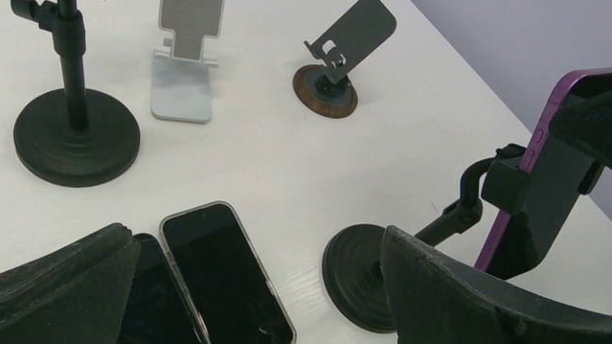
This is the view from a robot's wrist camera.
[request] Which half of the photo could you skip when looking for the part of the purple case near <575, 76>, right or left?
(1) right
(2) left
[reply] 2
[request] If I nudge the purple-edged phone horizontally to decrease its separation from the gripper, does it move left or right?
(1) right
(2) left
[reply] 2
